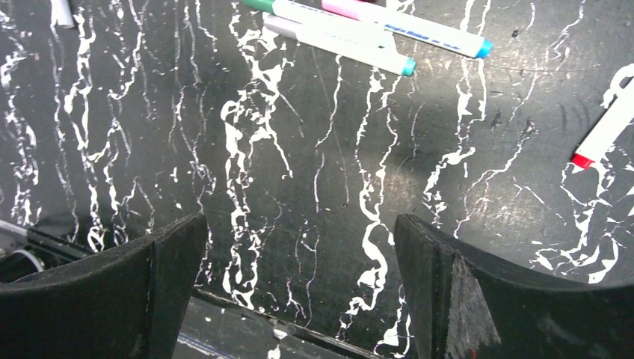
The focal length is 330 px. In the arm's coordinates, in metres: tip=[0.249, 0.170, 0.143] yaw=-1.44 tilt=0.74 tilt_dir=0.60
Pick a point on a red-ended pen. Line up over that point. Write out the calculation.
Red-ended pen: pixel (617, 117)
Going straight down, the gripper lands at: (364, 169)
Offset right in the image: about 0.160 m
Offset up in the image: about 0.044 m
Image right, in the arm's axes = (cos(yaw), sin(yaw)) = (cos(-1.44), sin(-1.44)) = (0.130, -0.991)
Image up, in the arm's axes = (-sin(yaw), cos(yaw)) = (0.991, 0.130)
Move = offset right * image right + offset up * image up = 0.160 * (0.130, -0.991) + 0.044 * (0.991, 0.130) = (0.064, -0.153) m
Goal = tip + move = (0.249, 0.170) + (0.064, -0.153) = (0.313, 0.017) m
Length of the move = sqrt(0.064^2 + (-0.153)^2) = 0.166 m
Lined up before the move (within 0.02 m)? 0.166 >= 0.02, so no
